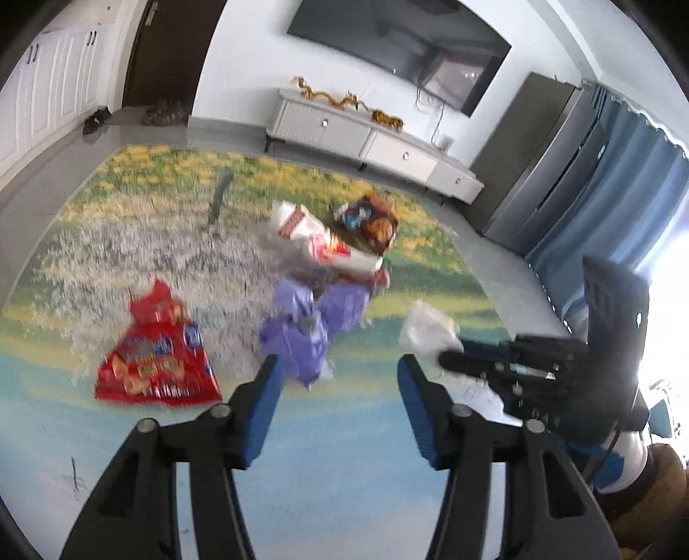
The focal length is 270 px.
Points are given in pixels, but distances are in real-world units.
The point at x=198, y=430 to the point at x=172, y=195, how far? around 28.7 centimetres
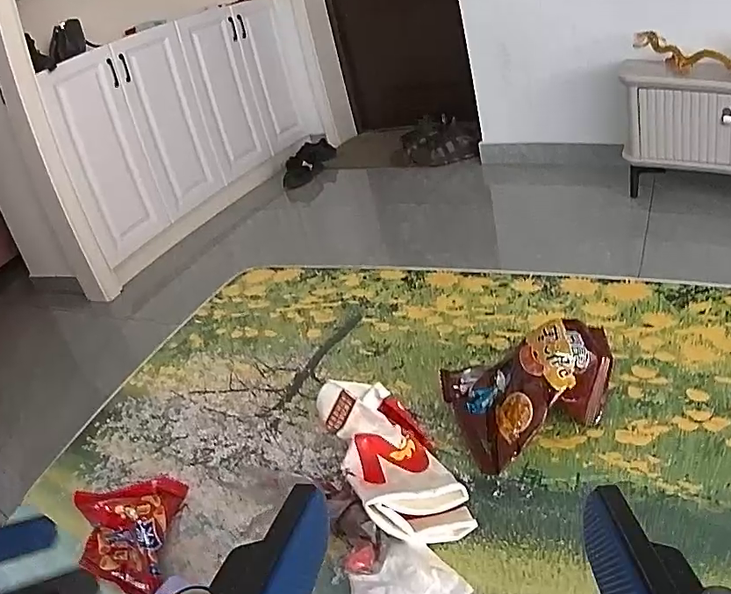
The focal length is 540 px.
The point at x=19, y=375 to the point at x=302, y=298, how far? around 179.1 centimetres
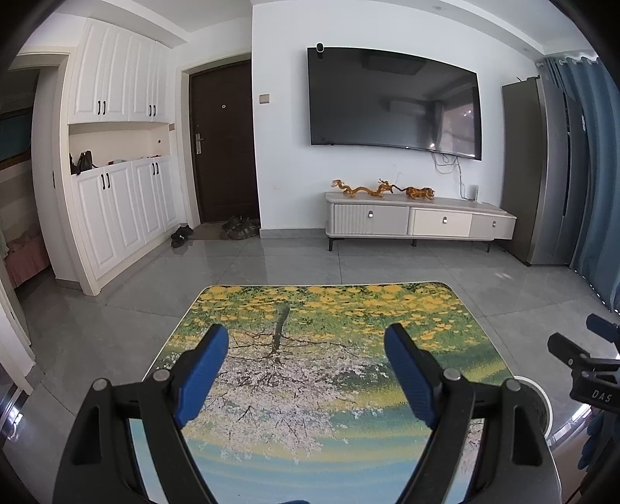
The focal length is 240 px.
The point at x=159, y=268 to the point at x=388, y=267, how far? around 182.1 centimetres
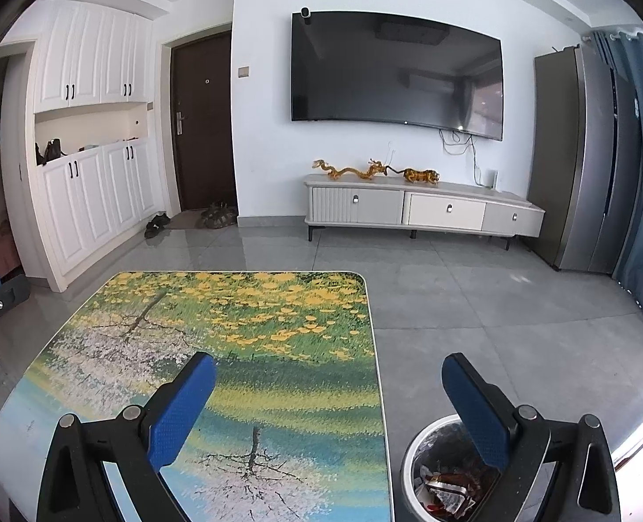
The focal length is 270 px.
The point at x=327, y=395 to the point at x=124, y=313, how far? around 40.3 centimetres
